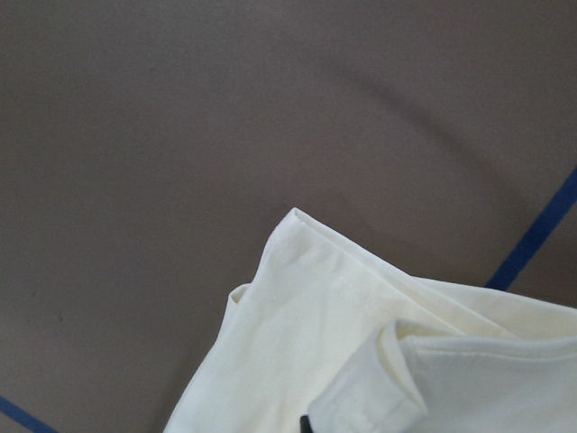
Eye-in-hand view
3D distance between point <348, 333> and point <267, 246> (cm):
6.0
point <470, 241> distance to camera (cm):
20.5
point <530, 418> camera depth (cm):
19.8
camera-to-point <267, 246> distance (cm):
21.3
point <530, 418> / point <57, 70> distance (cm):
29.2
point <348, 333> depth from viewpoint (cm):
21.0
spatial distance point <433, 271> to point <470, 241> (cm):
2.3
